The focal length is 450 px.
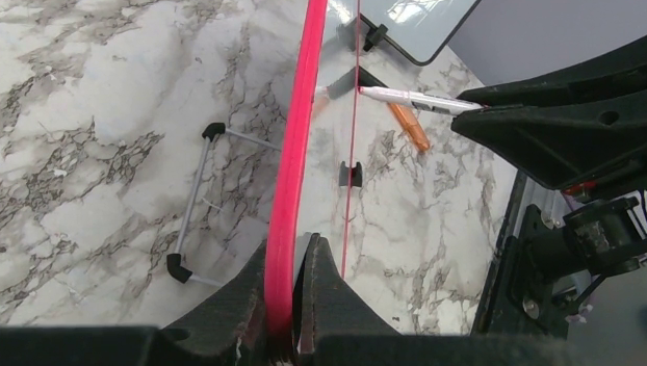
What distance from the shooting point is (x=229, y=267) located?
371 millimetres

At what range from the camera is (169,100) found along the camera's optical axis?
1.354ft

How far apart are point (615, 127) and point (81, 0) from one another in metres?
0.433

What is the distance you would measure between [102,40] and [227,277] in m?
0.241

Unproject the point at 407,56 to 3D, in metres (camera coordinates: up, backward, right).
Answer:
(0.181, -0.651, 0.120)

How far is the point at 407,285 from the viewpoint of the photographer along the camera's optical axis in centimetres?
48.2

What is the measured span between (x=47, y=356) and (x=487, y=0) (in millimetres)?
852

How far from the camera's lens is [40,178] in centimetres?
31.9

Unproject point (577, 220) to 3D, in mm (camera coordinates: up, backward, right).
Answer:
(-48, -565, 318)

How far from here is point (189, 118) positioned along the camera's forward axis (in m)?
0.417

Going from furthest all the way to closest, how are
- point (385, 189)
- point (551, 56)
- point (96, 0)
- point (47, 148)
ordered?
point (551, 56) → point (385, 189) → point (96, 0) → point (47, 148)

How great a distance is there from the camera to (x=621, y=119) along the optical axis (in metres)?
0.232

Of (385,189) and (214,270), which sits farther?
(385,189)

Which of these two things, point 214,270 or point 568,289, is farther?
point 568,289

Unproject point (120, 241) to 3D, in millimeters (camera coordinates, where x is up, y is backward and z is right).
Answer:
(-44, -331, -152)

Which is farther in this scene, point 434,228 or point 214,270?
point 434,228

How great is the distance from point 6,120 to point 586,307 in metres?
0.733

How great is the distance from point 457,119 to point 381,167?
0.269 m

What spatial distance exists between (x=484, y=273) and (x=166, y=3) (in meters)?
0.483

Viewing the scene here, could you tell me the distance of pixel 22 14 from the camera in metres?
0.367

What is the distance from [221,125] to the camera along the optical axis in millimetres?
428

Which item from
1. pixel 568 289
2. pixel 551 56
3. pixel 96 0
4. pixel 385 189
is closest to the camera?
pixel 96 0

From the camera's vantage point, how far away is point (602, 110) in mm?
237
